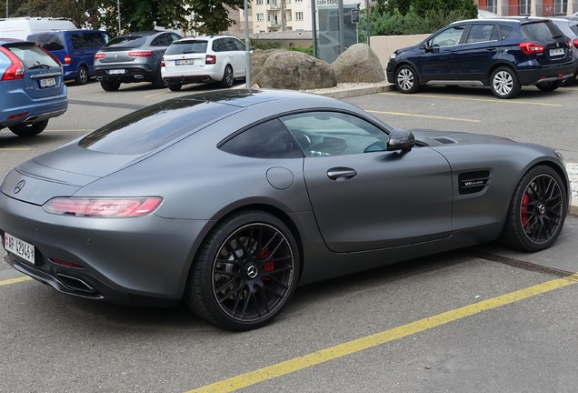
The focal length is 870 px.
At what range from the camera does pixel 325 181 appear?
546cm

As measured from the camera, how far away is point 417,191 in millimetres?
5906

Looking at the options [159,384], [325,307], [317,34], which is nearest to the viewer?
[159,384]

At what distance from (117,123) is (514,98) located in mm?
13101

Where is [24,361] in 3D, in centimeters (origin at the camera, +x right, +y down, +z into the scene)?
(-144, 90, 475)

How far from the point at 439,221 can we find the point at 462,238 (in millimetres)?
294

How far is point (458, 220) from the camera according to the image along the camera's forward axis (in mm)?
6180

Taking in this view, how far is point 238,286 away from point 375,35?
78.7 feet

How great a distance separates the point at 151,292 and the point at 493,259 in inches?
113

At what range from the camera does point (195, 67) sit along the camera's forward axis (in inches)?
904

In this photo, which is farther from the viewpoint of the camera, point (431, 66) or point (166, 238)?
point (431, 66)

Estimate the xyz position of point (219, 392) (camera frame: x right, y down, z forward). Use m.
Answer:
(-0.34, 0.97, 4.31)

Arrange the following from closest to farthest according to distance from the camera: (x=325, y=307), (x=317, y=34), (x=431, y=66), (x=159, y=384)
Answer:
(x=159, y=384), (x=325, y=307), (x=431, y=66), (x=317, y=34)

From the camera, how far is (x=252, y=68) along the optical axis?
863 inches

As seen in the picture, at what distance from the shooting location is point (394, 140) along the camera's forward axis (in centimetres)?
577

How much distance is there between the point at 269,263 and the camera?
5.19 metres

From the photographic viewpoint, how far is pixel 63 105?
1391 cm

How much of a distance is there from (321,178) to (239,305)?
95 cm

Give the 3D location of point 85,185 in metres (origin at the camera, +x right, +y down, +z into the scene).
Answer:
(-1.15, -0.06, 4.94)

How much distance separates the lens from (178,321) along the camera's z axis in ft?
17.5

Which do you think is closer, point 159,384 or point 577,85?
point 159,384

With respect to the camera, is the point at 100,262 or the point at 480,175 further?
the point at 480,175

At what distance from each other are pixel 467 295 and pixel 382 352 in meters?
1.21
